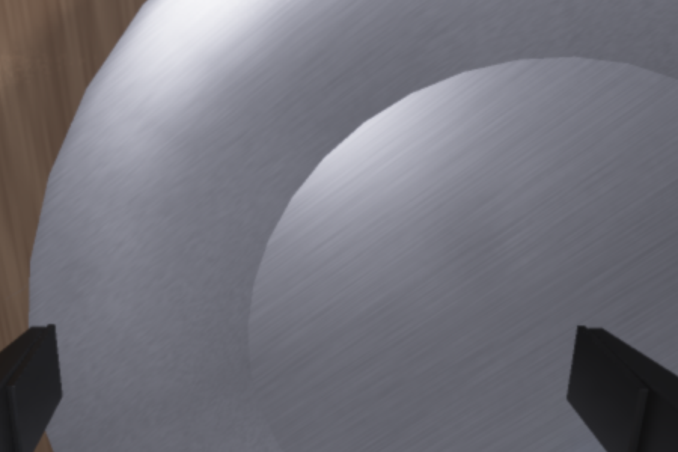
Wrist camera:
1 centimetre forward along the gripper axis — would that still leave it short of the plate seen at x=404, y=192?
yes

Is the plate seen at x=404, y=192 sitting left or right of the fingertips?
right

